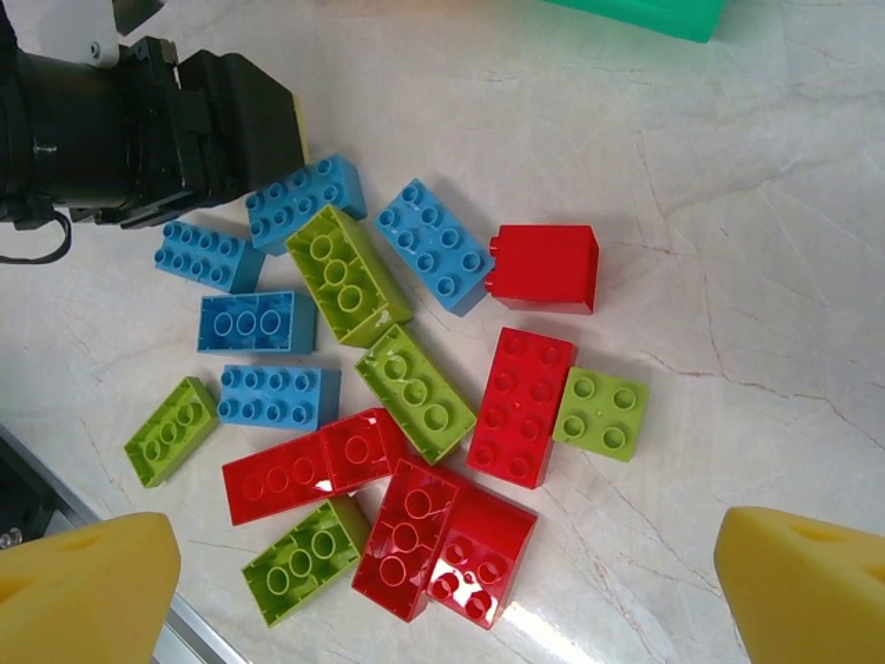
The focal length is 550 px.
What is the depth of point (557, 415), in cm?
22.5
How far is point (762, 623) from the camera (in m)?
0.081
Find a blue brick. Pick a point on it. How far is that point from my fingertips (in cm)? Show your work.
Where the fingertips would meet: pixel (444, 538), depth ≈ 9.3 cm
Blue brick: pixel (422, 231), depth ≈ 26.2 cm
Forward = object depth - fingertip depth = 26.2 - 9.3 = 16.9 cm
Right of the fingertips ≈ -0.8 cm
Down from the fingertips ≈ -8.4 cm
Straight-line distance = √(forward² + right² + down²) = √(16.9² + (-0.8)² + (-8.4)²) = 18.9 cm
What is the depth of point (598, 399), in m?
0.219
